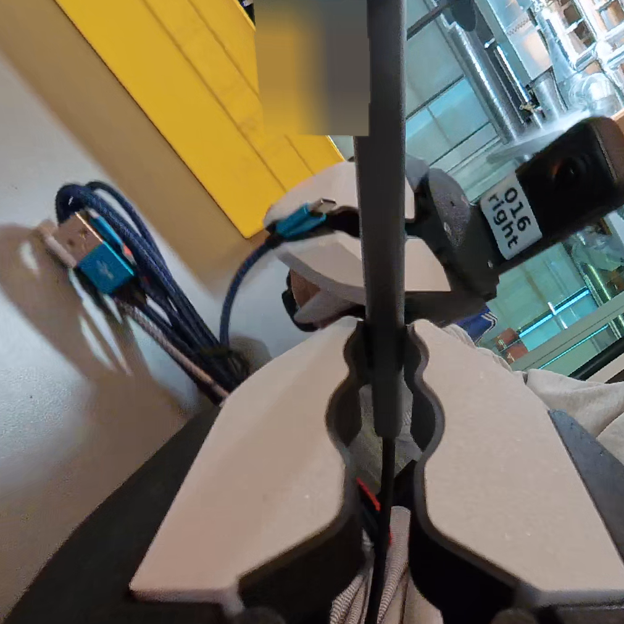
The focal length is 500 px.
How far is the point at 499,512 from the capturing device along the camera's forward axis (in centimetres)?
6.7

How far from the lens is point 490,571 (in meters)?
0.059

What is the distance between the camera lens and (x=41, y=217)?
0.212m

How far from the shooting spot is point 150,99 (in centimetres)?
41.0

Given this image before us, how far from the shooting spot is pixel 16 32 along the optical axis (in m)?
0.310

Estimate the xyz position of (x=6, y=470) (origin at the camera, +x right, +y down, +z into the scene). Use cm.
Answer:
(-6.9, 3.9, 12.8)

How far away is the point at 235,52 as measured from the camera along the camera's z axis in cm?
38.7

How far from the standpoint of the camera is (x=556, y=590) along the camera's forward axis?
0.182 ft

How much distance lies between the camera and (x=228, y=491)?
0.256 feet

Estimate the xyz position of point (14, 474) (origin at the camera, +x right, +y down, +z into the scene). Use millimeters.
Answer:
(-68, 40, 129)

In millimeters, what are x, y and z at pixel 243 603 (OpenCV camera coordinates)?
(-8, 38, 62)

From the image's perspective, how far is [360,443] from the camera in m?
0.342
